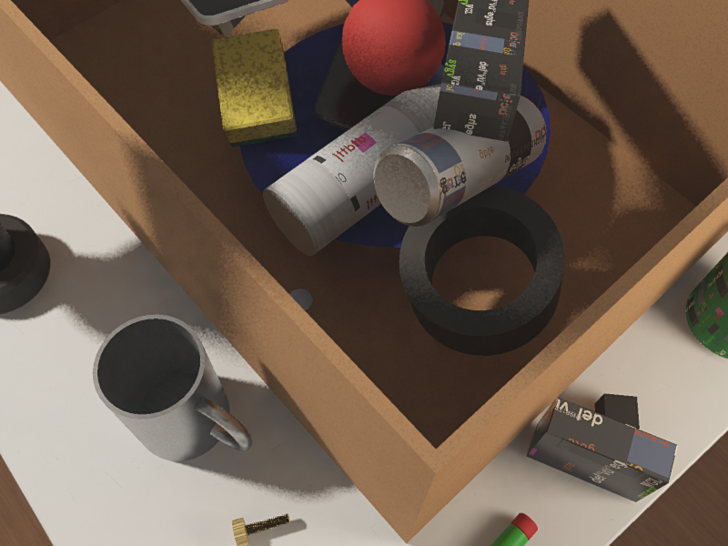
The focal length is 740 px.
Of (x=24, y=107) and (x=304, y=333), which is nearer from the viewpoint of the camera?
(x=304, y=333)

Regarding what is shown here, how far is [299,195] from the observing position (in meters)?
0.525

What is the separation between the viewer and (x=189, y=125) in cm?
70.5

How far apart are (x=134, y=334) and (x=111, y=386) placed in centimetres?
3.9

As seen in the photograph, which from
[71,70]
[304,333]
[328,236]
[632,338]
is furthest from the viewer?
[632,338]

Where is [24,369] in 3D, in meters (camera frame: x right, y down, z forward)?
(-0.271, 0.076, 0.593)

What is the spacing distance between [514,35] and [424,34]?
3.64 inches

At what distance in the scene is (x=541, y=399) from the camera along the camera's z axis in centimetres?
48.3

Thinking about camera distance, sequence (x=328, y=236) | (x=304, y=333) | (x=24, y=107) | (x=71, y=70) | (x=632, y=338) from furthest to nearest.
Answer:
(x=24, y=107) → (x=632, y=338) → (x=328, y=236) → (x=71, y=70) → (x=304, y=333)

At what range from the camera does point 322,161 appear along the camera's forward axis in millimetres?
540

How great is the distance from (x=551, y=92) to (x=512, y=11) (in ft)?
0.773

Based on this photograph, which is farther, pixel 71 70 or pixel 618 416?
pixel 618 416

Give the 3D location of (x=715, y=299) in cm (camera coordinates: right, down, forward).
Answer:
(26.8, 2.0, 56.6)

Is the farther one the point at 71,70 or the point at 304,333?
the point at 71,70

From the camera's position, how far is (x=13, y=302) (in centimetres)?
60.4

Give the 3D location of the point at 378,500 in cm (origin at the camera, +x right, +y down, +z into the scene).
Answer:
(1.0, 15.7, 51.4)

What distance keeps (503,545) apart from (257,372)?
0.222 meters

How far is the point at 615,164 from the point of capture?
2.262 ft

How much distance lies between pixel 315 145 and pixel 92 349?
0.252 metres

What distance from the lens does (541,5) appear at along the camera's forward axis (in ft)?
2.180

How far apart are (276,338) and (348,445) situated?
0.288 ft

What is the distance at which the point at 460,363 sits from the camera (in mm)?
596

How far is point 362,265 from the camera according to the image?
63.7 centimetres
